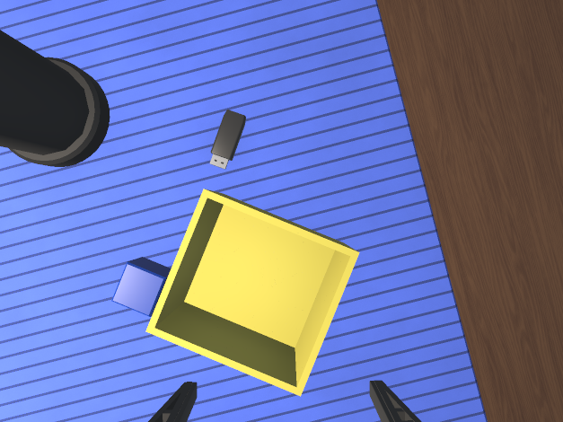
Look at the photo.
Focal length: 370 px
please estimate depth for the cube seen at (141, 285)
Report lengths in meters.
0.29
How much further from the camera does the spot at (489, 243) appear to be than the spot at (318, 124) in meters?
0.80
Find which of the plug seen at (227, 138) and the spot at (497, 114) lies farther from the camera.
spot at (497, 114)
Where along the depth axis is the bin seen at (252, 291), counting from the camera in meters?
0.32
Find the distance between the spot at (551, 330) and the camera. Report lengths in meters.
1.12
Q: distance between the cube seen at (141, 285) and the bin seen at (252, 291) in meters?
0.09
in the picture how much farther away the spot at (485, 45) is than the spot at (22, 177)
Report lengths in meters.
0.79
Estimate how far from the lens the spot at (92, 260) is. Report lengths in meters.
0.33
